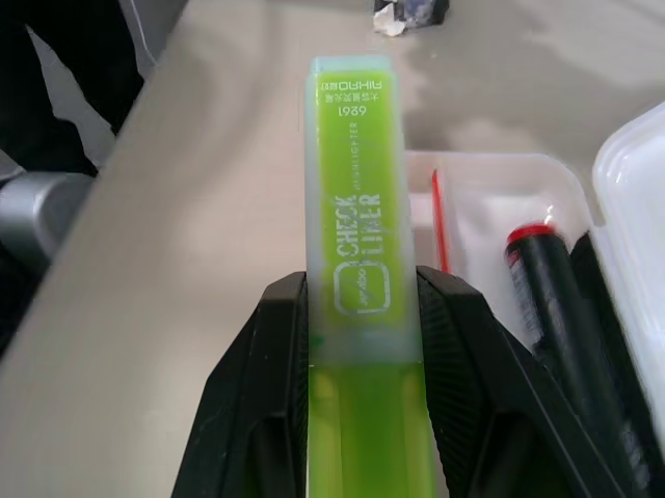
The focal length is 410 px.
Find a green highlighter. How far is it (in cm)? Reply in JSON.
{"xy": [361, 239], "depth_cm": 9.0}
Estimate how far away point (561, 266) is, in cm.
13.8
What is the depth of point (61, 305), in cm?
15.4
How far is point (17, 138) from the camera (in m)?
0.712
